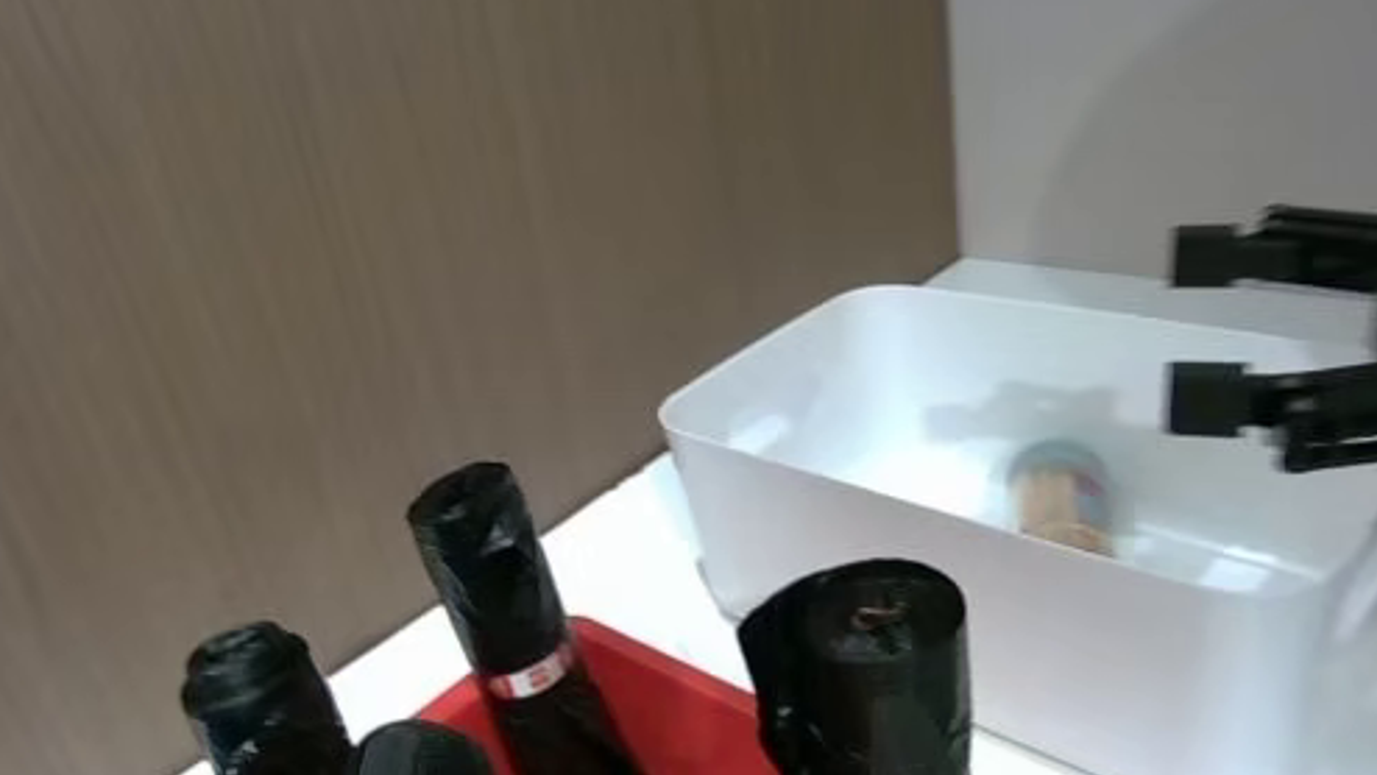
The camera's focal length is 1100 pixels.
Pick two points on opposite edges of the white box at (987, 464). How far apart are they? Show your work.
Actual size ≈ 29.6 cm
Endpoints: (731, 357), (1356, 618)
Size in the image = √((1356 − 731)² + (618 − 357)²) = 677 px
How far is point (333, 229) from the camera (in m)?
0.547
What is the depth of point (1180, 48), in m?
0.766
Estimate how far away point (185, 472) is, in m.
0.517
